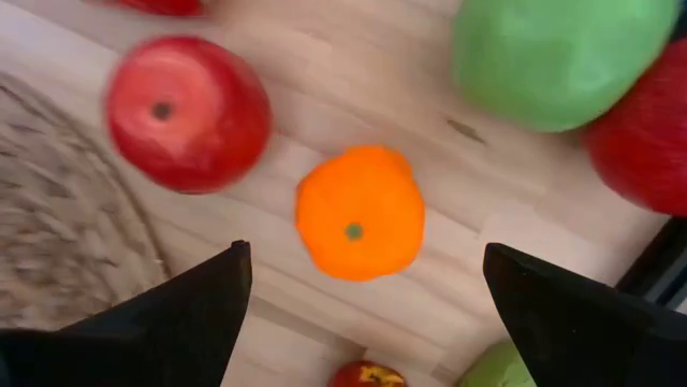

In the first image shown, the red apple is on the left.
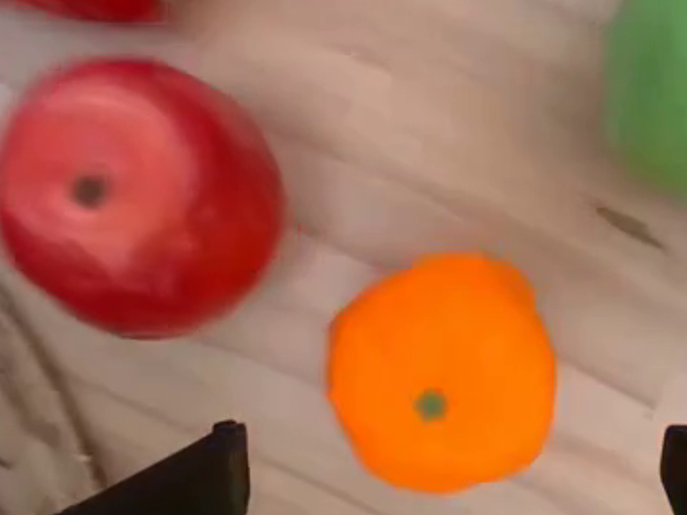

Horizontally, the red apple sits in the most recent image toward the left.
